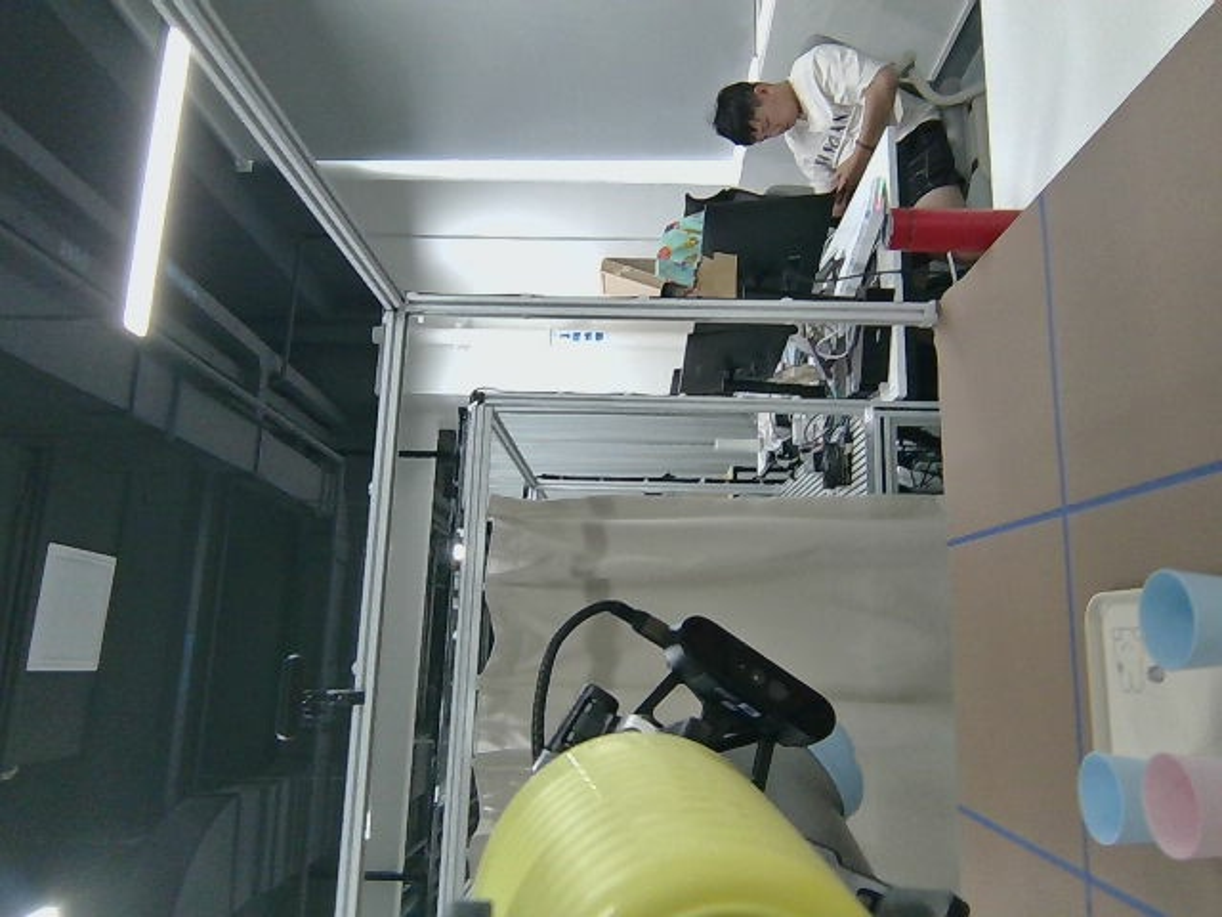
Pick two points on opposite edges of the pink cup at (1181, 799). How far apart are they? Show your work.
Actual size: about 7.5 cm
Opposite edges: (1181, 755), (1181, 858)
Size in pixels = 858 - 755 = 103 px
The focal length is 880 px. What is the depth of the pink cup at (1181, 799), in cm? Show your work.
Distance from the camera = focal length * actual size / size in pixels = 880 * 7.5 / 103 = 64.1 cm
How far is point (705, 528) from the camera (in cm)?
201.0
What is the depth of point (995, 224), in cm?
132.3
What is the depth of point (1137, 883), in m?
0.86
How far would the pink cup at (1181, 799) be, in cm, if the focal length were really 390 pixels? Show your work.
Distance from the camera = focal length * actual size / size in pixels = 390 * 7.5 / 103 = 28.4 cm
